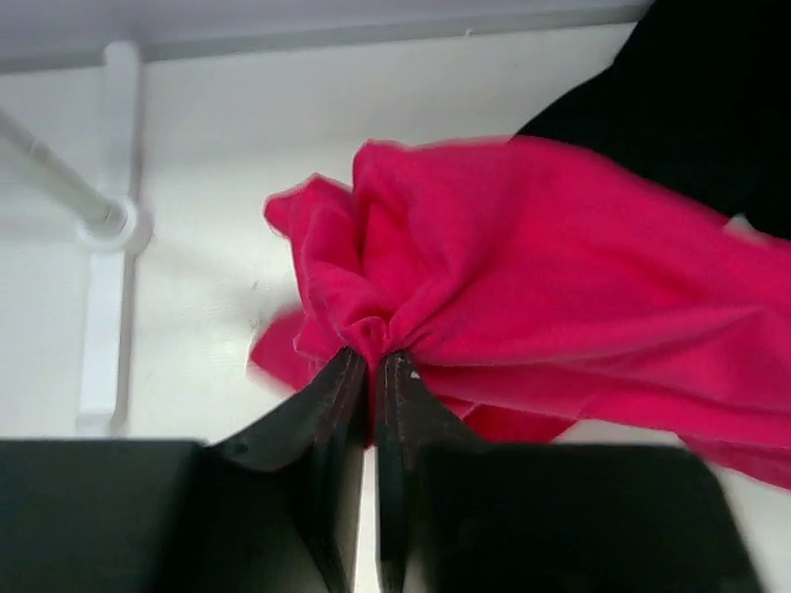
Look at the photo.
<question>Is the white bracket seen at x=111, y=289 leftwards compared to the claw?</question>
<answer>yes</answer>
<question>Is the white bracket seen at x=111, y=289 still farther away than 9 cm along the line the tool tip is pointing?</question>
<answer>yes</answer>
